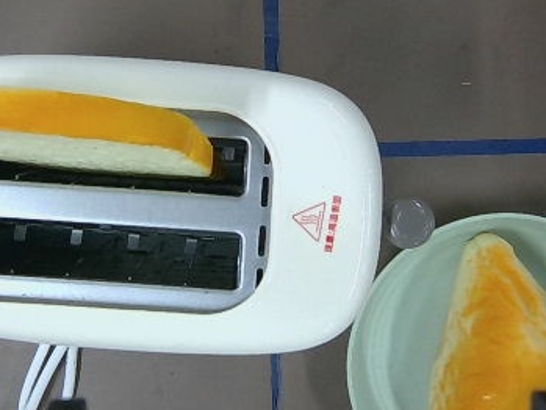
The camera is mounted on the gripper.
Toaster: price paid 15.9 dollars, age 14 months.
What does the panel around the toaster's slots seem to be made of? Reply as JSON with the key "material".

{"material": "metal"}

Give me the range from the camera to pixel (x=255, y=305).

32.5 centimetres

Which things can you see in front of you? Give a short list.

Toaster, two pieces of bread, plate, clear knob, white cord, blue tape lines

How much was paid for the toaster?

15.9 dollars

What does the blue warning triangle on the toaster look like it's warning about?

The triangle is red; it seems to warn of heat.

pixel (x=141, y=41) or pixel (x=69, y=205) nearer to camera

Pixel (x=69, y=205)

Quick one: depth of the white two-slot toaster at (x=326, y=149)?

31.8 centimetres

